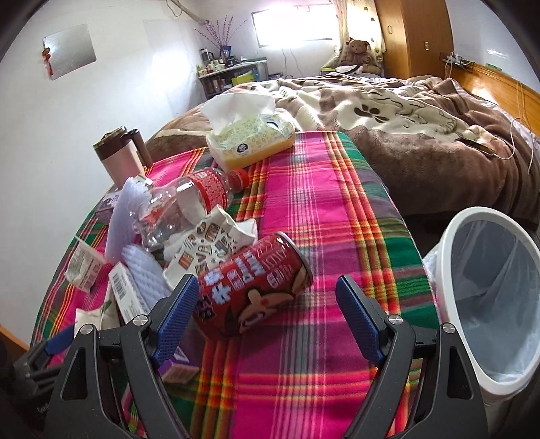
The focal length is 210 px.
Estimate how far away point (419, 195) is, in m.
0.401
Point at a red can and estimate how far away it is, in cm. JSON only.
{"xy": [265, 276], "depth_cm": 12.8}
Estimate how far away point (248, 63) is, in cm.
173.7
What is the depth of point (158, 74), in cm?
129.8
